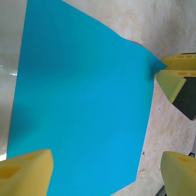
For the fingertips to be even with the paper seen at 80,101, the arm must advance 2.1 in.
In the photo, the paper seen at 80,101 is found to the left of the gripper.
